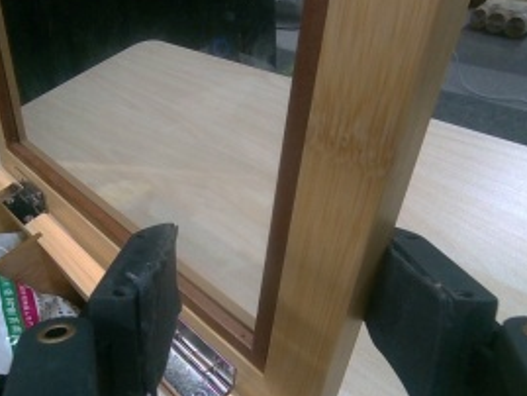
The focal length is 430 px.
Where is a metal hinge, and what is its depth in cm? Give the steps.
Pixel: (200, 375)
Endpoints: (176, 390), (211, 348)
Apparent size = sqrt((211 - 176)^2 + (390 - 348)^2) = 55 px
Real size: about 1.8 cm
Distance = focal length * real size / apparent size = 430 * 1.8 / 55 = 14.1 cm
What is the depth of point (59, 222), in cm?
20.3
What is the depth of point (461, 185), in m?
0.281
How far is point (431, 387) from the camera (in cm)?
7.2
